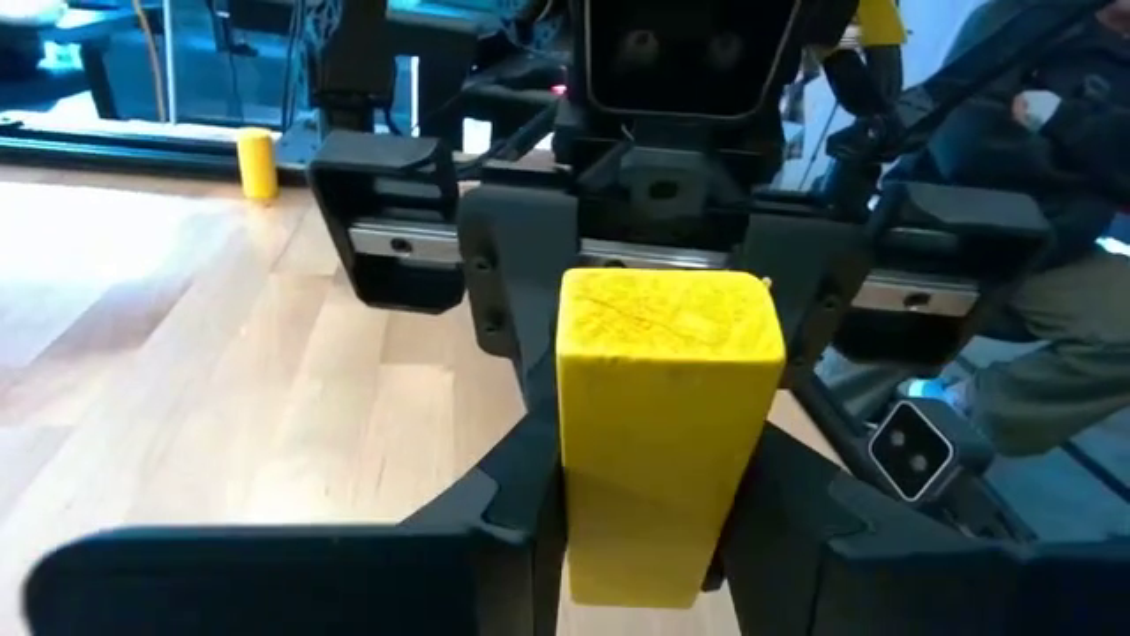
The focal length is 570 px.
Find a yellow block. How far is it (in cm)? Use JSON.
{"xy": [668, 334], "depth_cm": 6.3}
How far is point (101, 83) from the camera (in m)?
1.755
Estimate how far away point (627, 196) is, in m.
0.141
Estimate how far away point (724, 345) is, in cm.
6.1
